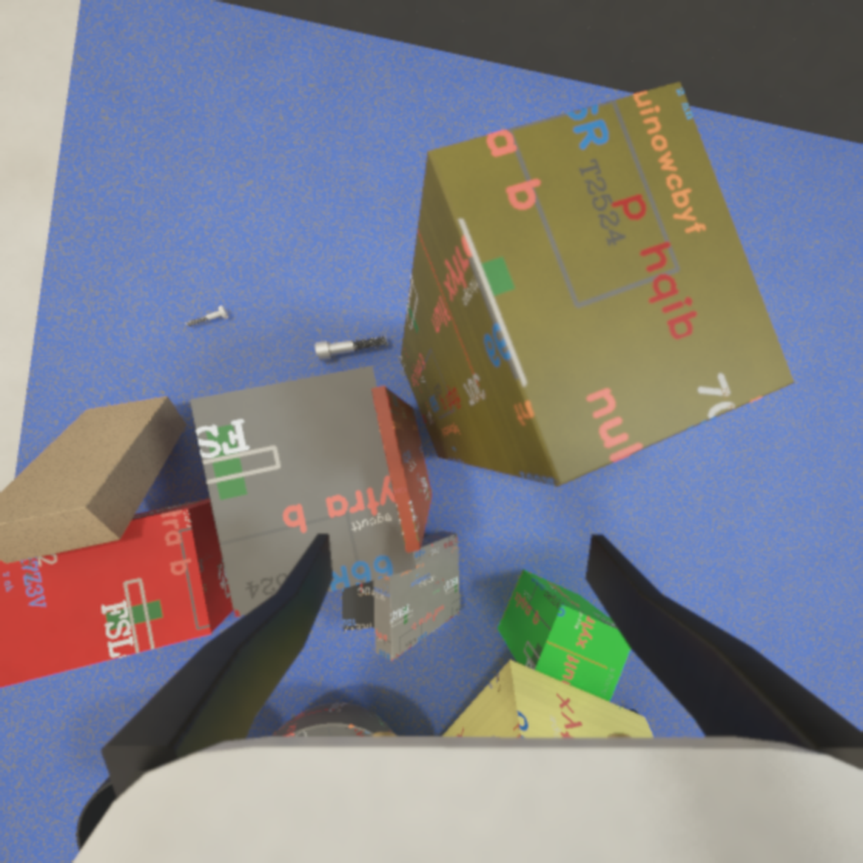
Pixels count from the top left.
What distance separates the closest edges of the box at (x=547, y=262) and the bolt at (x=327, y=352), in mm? 15 mm
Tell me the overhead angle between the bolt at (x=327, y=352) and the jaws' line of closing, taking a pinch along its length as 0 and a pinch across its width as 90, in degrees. 12 degrees
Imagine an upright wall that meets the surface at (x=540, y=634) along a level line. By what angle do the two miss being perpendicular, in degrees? 89 degrees
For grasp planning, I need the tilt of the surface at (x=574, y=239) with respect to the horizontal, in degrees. 0 degrees
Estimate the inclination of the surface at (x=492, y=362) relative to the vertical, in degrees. 0 degrees
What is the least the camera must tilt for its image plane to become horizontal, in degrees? 8 degrees
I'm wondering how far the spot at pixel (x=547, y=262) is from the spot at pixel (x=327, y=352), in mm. 224 mm
